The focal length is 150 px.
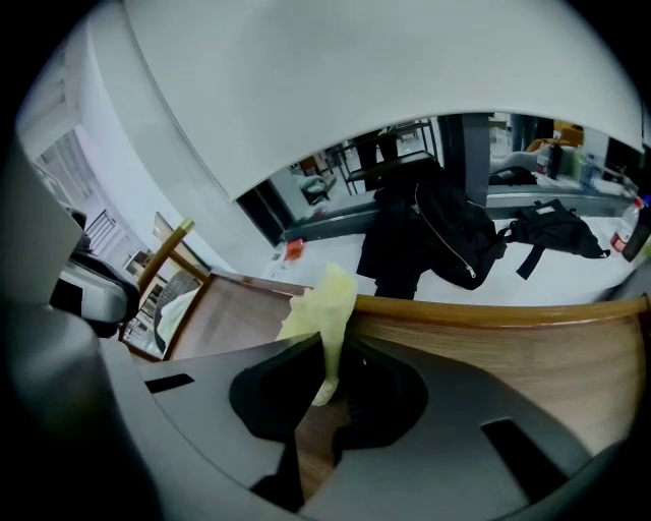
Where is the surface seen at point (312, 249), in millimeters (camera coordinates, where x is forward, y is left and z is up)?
(712, 84, 45)

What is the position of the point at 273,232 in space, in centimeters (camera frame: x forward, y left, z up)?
(82.6, 32.4, 15.2)

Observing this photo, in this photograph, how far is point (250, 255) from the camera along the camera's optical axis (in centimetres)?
71.9

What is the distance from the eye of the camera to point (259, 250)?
0.768 m

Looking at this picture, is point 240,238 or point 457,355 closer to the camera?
point 457,355

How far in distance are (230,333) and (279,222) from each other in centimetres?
78.2

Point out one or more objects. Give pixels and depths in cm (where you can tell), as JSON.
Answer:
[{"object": "cloth", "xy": [323, 300], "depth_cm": 11.7}, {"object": "shelf", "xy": [509, 347]}]

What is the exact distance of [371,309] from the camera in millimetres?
105

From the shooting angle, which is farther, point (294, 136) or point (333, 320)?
point (294, 136)

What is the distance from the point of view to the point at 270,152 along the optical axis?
0.395 m

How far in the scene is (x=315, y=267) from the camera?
0.620 metres

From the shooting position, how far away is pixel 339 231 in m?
0.684

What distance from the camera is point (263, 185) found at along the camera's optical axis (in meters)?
0.766

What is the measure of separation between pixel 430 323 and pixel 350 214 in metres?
0.672

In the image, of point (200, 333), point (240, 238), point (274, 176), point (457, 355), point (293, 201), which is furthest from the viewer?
point (293, 201)

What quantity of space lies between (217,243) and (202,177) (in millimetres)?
295

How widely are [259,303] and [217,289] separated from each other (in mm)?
167

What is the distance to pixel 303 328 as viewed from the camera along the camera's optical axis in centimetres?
12.1
